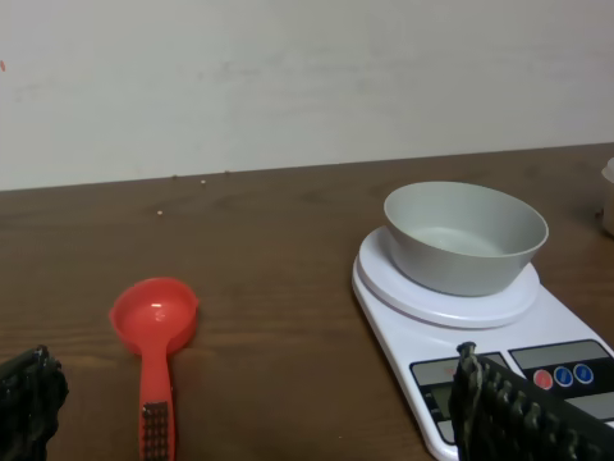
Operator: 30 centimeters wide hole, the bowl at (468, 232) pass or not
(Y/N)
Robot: Y.
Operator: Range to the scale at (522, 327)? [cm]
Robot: 30.4 centimeters.
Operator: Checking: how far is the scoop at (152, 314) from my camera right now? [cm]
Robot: 34.1 centimeters.
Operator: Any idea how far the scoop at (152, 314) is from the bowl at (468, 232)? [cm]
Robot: 28.6 centimeters.
